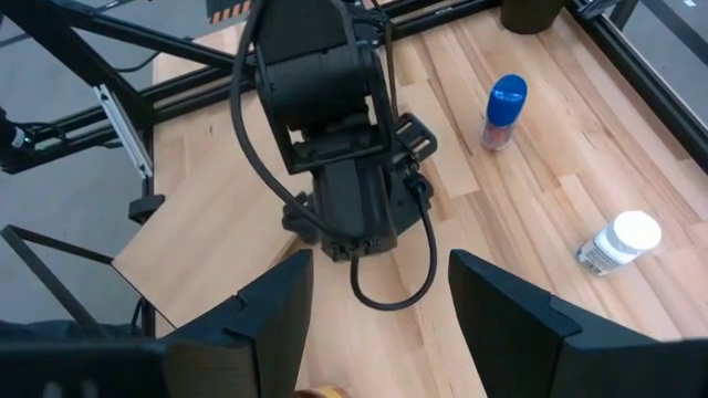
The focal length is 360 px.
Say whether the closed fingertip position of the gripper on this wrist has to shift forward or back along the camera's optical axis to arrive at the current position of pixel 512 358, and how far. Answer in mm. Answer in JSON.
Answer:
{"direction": "back", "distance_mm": 35}

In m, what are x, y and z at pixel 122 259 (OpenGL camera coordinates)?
(-0.309, -0.078, -0.479)

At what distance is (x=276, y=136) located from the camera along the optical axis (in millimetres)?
242

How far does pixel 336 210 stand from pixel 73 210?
5.671 ft

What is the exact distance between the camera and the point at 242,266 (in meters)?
0.442

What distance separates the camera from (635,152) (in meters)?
0.457

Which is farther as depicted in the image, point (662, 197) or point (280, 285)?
point (662, 197)

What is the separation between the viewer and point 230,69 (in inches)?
22.83

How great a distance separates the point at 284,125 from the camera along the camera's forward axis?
9.29 inches

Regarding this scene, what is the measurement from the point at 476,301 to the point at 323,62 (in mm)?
173

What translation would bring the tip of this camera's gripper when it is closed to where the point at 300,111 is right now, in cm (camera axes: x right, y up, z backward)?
(-4.3, 7.5, -11.8)

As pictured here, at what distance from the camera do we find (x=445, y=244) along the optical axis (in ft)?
1.483

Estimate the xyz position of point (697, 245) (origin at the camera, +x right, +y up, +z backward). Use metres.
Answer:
(0.388, -0.050, -0.400)

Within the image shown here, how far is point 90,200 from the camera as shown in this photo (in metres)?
1.514

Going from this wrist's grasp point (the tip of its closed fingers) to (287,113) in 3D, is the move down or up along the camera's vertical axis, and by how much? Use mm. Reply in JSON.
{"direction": "up", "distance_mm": 74}

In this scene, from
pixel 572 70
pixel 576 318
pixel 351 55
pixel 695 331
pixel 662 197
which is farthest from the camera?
pixel 572 70

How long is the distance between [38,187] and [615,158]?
211.2 centimetres

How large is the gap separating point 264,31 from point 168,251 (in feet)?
1.180

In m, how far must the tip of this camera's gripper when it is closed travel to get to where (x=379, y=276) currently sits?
0.350

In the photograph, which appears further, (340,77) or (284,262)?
(340,77)

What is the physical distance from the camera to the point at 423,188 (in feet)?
1.147

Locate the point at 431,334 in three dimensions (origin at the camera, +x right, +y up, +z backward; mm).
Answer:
(92, -153, -412)

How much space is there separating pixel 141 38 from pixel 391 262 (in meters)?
0.461

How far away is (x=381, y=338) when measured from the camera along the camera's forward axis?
41.9 centimetres

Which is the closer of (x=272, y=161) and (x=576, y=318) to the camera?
(x=576, y=318)

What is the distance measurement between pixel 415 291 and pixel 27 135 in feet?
2.363

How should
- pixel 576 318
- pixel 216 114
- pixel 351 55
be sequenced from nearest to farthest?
pixel 576 318 → pixel 351 55 → pixel 216 114
